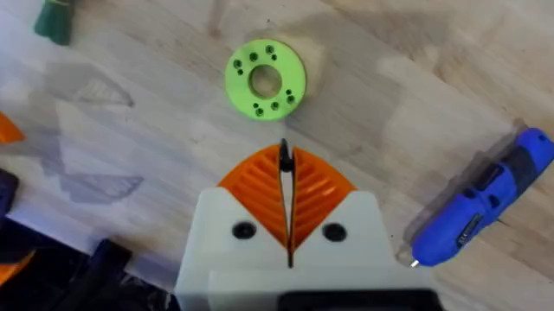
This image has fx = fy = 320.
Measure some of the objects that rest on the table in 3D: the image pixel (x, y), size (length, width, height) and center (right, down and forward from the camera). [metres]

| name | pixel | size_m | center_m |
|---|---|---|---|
| green plastic object | [238, 70] | [0.087, 0.085, 0.021] | [-0.012, -0.085, 0.354] |

